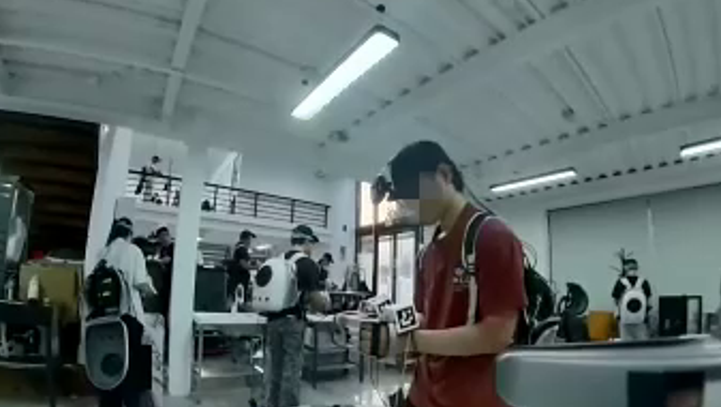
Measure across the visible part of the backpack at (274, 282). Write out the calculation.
True size ≈ 41.8 cm
Endpoints: (274, 258), (274, 311)
Size in the image = 311 − 258 = 53 px
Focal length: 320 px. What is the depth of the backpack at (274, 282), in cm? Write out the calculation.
Distance = focal length × true size / size in the image = 320 × 41.8 / 53 = 252.4 cm
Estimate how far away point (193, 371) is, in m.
2.895
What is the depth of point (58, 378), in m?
2.285
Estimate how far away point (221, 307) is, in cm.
345.8
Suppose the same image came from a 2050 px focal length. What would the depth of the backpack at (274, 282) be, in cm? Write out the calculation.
Distance = focal length × true size / size in the image = 2050 × 41.8 / 53 = 1616.8 cm
